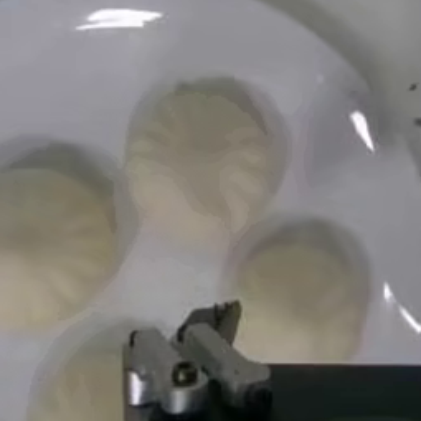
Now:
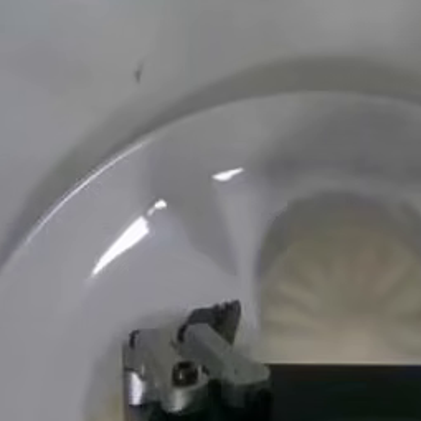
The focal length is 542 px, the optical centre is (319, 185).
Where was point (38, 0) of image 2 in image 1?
out of view
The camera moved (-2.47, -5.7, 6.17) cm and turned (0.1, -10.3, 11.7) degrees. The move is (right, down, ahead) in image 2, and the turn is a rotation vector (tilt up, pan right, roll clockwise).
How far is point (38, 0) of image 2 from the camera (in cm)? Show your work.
In image 1: out of view, so can't triangulate
Depth by eye ≈ 25.3 cm
